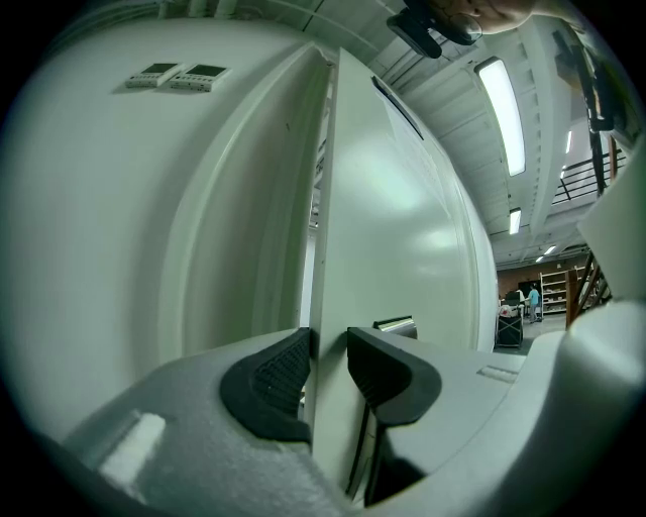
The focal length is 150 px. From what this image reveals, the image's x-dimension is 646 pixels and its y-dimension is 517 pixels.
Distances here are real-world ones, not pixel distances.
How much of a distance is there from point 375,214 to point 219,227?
0.140 meters

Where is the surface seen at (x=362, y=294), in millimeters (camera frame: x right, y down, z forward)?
(31, 32, 120)

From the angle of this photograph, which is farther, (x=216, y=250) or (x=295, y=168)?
(x=295, y=168)

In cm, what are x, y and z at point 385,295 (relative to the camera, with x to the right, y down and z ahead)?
(5.4, 3.7, 13.0)

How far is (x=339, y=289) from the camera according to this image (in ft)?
0.363

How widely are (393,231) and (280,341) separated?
0.455ft

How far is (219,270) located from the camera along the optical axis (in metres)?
0.106

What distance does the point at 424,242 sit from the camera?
0.185 metres

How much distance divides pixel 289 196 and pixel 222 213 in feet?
0.219

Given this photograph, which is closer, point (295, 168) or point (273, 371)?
point (273, 371)

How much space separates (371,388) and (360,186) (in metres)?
0.160

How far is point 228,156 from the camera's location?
4.69 inches

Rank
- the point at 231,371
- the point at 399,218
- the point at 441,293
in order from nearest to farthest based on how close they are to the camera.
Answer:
the point at 231,371, the point at 399,218, the point at 441,293

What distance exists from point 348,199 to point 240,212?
0.096 meters

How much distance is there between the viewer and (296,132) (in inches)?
6.65

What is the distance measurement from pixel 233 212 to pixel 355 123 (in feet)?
0.574

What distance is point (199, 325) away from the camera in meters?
0.090

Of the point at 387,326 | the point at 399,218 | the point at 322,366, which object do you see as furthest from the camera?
the point at 399,218

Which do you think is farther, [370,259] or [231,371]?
[370,259]

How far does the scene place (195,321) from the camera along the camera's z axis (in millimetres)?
89

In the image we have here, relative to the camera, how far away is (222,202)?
11.4cm

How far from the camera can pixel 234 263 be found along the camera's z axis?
11.4 cm

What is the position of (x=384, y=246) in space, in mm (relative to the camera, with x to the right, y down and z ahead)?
(55, -8, 137)
